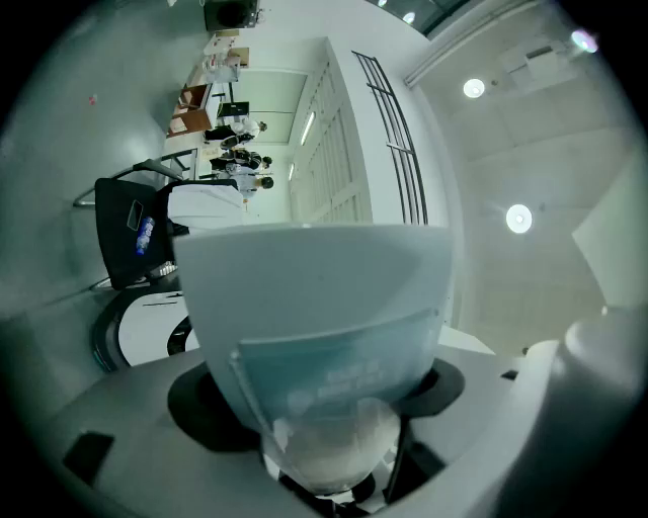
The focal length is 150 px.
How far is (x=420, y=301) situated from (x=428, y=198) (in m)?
2.910

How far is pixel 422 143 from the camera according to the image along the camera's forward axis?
212.3 cm

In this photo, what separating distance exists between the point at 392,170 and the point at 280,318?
2.767 meters

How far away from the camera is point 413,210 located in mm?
2237

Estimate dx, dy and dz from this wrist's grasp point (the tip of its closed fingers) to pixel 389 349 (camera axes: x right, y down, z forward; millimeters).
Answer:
(19, -17, -56)

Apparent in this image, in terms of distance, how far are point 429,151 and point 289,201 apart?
11.962 ft

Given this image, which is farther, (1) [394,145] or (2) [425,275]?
(1) [394,145]

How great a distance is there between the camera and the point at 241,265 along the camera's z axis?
0.042 metres

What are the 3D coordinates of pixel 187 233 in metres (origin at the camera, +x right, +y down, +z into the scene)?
(-0.597, -0.118, 0.549)

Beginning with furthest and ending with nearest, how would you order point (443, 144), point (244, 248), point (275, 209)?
point (275, 209)
point (443, 144)
point (244, 248)

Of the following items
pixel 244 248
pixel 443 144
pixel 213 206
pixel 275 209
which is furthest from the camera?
pixel 275 209

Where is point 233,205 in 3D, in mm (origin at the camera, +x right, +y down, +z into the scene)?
(-472, -287, 726)

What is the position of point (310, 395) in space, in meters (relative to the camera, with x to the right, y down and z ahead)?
(-0.005, 0.055, 0.050)

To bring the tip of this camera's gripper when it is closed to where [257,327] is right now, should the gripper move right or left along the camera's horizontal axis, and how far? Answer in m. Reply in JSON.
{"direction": "left", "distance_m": 0.028}

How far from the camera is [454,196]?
2.052 metres

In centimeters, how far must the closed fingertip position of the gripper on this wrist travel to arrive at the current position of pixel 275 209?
444.1

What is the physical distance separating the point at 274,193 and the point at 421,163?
3639 mm

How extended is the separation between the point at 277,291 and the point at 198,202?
787 millimetres

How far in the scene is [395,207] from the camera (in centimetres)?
212.7

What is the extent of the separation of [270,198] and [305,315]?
4.572 m

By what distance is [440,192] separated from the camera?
2229 millimetres

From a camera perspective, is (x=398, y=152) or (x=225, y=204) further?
(x=398, y=152)

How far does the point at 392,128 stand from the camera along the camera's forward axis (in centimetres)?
205.4

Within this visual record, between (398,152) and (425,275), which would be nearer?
(425,275)

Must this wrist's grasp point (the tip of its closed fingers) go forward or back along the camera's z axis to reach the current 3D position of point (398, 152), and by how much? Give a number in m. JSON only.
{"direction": "forward", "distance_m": 2.051}

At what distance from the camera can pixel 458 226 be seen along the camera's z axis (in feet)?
6.789

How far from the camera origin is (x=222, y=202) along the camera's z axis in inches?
25.94
